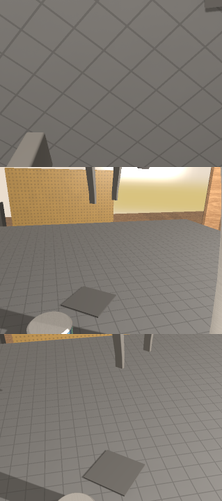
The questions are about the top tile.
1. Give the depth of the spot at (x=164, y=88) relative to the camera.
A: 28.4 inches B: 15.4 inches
B
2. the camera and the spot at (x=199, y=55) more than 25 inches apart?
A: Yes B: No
B
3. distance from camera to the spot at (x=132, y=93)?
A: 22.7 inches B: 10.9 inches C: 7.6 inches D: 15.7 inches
D
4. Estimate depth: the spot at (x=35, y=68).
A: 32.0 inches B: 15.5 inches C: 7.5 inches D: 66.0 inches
B
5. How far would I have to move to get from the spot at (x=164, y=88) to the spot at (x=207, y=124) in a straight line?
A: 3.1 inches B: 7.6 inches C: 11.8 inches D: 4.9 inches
A
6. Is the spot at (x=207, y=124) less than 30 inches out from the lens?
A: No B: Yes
B
